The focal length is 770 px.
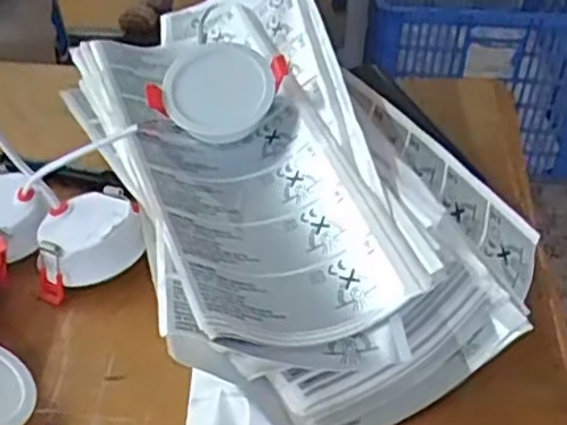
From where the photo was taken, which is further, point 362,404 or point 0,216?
point 0,216

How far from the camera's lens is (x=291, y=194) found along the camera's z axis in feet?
1.53

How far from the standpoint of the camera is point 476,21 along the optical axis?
1.53m

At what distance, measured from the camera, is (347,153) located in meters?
0.47

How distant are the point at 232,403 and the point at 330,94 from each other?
21.9cm

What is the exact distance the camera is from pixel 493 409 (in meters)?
0.41

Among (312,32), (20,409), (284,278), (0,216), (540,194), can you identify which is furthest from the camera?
(540,194)

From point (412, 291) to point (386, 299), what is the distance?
0.56 inches

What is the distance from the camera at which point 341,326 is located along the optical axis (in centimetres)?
39.6

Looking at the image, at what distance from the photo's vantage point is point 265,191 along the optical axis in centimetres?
47.1

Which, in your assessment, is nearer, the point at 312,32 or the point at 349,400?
the point at 349,400

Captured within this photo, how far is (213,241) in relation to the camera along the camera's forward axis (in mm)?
422

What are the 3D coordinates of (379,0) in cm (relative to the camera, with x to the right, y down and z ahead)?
(21.2, -47.0, 171.5)

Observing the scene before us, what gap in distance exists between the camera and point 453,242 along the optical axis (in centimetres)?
43.4

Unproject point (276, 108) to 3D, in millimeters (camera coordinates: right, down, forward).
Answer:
(-4, -69, 512)

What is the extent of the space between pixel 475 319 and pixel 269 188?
0.468 ft

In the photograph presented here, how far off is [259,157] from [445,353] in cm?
16.8

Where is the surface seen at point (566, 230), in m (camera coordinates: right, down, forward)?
(0.604, 0.039, 1.704)

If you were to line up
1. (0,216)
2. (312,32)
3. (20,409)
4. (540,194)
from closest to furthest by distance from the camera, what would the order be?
(20,409) < (0,216) < (312,32) < (540,194)

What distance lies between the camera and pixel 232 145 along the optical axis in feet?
1.65

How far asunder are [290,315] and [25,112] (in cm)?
31.7

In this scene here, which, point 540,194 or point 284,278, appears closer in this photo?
point 284,278

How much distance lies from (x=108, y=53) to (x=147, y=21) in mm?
1505
